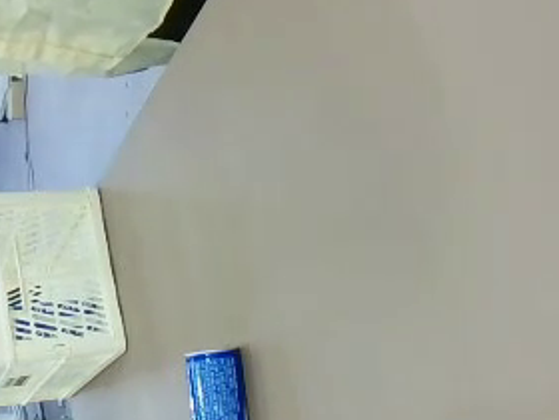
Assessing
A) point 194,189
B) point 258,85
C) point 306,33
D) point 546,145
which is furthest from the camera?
point 194,189

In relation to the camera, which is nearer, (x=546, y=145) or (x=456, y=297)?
(x=546, y=145)

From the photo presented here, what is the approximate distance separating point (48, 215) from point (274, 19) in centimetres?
50.9

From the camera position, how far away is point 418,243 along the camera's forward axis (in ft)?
1.527

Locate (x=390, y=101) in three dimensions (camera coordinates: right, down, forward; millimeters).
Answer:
(76, -75, 485)

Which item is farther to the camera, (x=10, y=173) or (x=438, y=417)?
(x=10, y=173)

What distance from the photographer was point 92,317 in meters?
0.942

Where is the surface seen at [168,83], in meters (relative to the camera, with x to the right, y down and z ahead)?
(-0.120, -0.143, 0.789)

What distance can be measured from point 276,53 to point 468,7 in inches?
8.59

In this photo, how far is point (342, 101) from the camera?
52.8 cm

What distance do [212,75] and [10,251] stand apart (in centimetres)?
40.8

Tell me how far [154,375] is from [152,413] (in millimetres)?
56

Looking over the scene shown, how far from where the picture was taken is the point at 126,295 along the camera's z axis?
939 mm

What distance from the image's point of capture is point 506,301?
40.0 centimetres

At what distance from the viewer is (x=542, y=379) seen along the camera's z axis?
0.376 m

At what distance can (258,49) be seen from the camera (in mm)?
624

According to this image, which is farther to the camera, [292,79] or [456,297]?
[292,79]

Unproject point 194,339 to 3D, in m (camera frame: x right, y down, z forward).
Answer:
(-0.091, 0.138, 0.762)

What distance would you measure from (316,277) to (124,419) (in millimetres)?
538

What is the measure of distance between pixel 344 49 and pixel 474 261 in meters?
0.190

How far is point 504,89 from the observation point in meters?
0.398

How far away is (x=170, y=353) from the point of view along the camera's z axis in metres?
0.822

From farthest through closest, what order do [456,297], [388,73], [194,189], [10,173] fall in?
1. [10,173]
2. [194,189]
3. [388,73]
4. [456,297]
